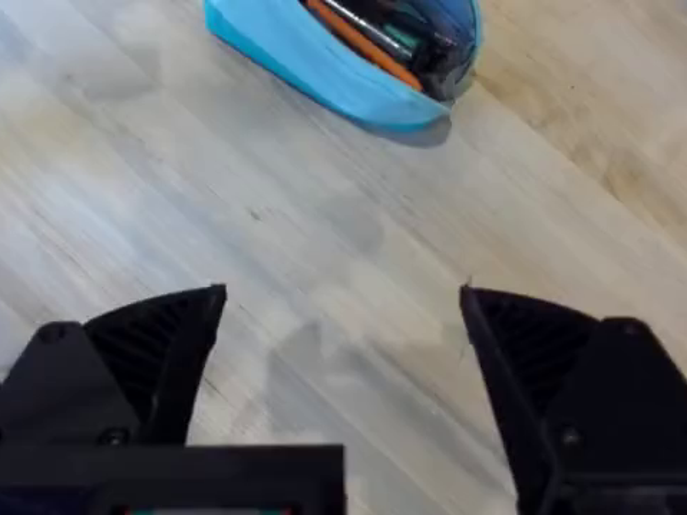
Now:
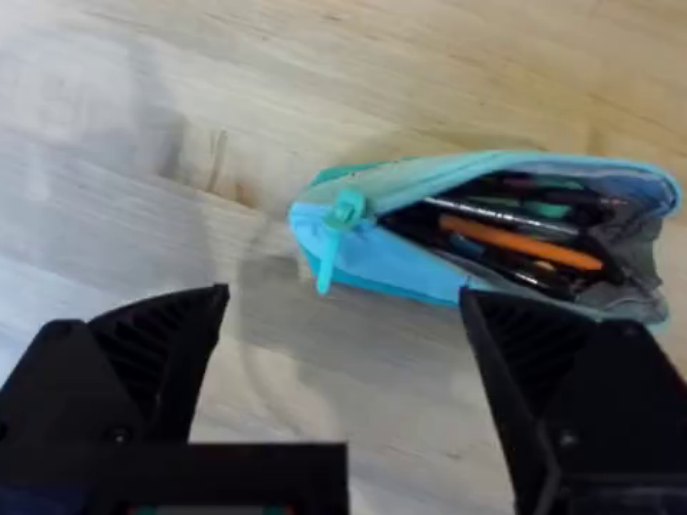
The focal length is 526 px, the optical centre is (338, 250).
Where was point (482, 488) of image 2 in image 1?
[264, 251]
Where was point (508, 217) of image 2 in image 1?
[362, 22]
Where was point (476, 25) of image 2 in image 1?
out of view
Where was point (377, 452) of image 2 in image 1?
[194, 188]
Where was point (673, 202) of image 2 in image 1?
[476, 28]
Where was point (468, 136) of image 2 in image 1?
out of view
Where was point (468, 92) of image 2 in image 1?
out of view
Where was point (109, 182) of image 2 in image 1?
out of view
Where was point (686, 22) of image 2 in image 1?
out of view
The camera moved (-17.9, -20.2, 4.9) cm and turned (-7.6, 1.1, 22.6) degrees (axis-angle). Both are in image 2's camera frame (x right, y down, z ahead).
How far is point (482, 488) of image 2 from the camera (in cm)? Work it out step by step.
Match in image 1: (264, 251)
Lens distortion: small
With the camera's turn undone = (264, 251) rotated by (7.6, -1.1, -22.6) degrees = (246, 213)
Disparity in y = 213 - 488 = -275 px
Pixels from centre = 213 - 250 = -37 px
Depth = (focal length · move down - pixels from centre · move ahead) / disparity = (526 · (-20.2) - (-37) · 4.9) / (-275) = (-10625.2 - (-181.3)) / (-275) = -10443.9 / (-275) = 38.0 cm
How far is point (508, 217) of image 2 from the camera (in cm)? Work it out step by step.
Match in image 1: (362, 22)
Lens distortion: small
With the camera's turn undone = (362, 22) rotated by (7.6, -1.1, -22.6) degrees = (243, -54)
Disparity in y = -54 - 217 = -271 px
Pixels from centre = -54 - 250 = -304 px
Depth = (focal length · move down - pixels from centre · move ahead) / disparity = (526 · (-20.2) - (-304) · 4.9) / (-271) = (-10625.2 - (-1489.6)) / (-271) = -9135.6 / (-271) = 33.7 cm
